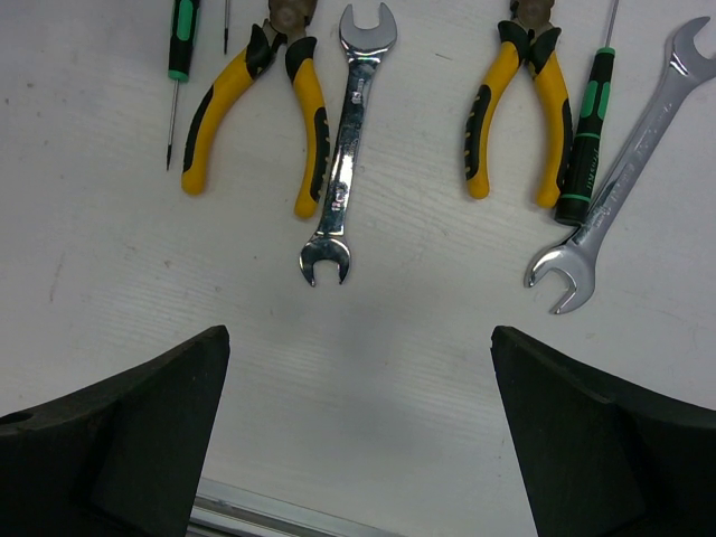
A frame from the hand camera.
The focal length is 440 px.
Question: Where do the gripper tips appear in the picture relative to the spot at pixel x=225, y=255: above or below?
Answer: Below.

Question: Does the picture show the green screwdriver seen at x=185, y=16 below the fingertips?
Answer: No.

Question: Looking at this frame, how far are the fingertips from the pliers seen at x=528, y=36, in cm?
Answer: 19.8cm.

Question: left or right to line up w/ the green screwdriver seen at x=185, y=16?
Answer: Left.

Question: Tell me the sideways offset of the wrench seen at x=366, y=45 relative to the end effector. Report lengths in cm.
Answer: Right by 0.5cm.

